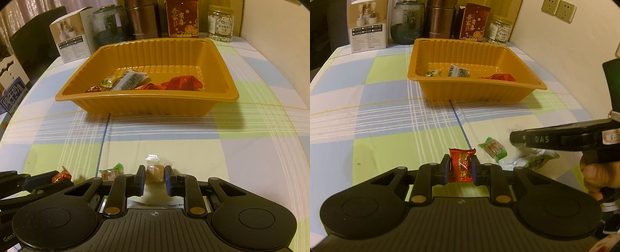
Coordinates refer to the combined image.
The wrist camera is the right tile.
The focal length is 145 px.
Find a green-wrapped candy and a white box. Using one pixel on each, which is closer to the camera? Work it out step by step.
Green-wrapped candy: at (493, 148), depth ≈ 20.2 cm
White box: at (368, 25), depth ≈ 30.6 cm
Depths: 20.2 < 30.6
Closer to the camera: green-wrapped candy
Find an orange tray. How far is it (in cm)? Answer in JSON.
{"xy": [473, 91], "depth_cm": 25.4}
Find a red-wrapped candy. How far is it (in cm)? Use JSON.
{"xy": [461, 165], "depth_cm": 14.3}
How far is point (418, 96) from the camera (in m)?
0.268
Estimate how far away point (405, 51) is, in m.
0.398
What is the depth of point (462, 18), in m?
0.444
